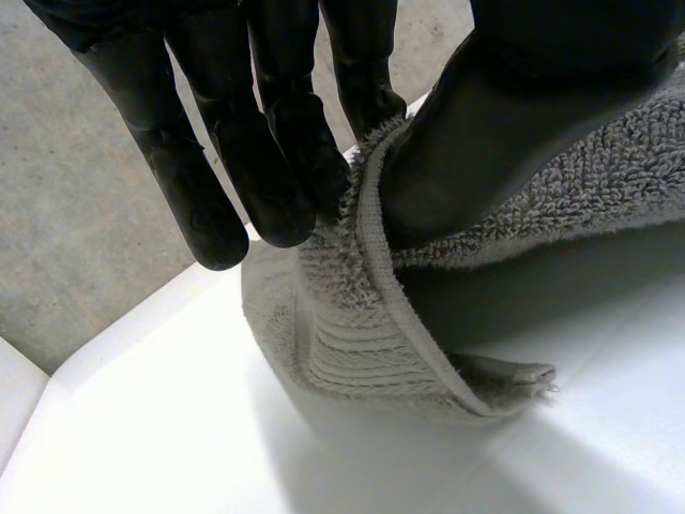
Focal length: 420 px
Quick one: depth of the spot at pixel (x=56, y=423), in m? 0.40 m.
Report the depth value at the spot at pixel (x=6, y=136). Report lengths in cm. 50 cm.
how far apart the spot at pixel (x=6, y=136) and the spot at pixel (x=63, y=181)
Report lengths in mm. 73 mm.
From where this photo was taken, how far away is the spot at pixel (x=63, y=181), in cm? 53 cm.
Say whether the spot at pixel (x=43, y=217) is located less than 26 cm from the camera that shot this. No.
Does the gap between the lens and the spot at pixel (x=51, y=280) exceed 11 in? Yes.
